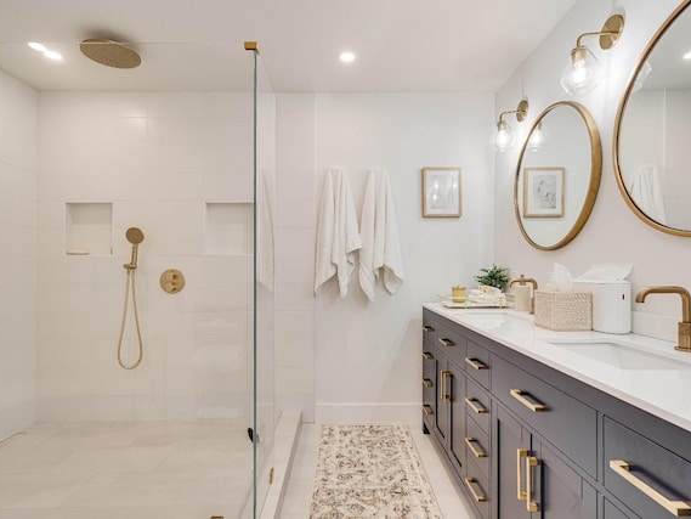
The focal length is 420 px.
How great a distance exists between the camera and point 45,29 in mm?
2237

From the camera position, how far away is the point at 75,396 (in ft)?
6.16

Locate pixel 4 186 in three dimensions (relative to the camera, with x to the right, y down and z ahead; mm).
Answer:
(-1481, -317, 1873)

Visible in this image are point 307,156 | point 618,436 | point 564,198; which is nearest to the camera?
point 618,436

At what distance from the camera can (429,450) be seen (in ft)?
8.55

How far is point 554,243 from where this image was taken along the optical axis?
2.20m

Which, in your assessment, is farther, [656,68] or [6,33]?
[6,33]

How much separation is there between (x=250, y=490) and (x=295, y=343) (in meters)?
1.40

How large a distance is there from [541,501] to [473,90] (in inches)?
107

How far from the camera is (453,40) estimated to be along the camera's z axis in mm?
2336

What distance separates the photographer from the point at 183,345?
188cm

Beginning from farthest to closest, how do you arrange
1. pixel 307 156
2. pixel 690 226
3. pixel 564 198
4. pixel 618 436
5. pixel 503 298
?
pixel 307 156
pixel 503 298
pixel 564 198
pixel 690 226
pixel 618 436

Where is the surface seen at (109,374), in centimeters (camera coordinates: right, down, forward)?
(-104, 51, 189)

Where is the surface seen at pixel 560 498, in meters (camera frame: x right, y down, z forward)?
(0.58, 0.64, 1.09)

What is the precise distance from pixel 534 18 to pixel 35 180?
2.50 metres

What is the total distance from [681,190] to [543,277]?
1078mm

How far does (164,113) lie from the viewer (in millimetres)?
1840

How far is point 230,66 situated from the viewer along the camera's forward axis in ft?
5.88

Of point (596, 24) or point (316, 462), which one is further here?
point (316, 462)

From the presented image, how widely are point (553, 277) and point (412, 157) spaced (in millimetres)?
1551

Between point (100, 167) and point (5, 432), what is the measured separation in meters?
1.23

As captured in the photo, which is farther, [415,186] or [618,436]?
[415,186]

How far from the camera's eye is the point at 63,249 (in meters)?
1.87
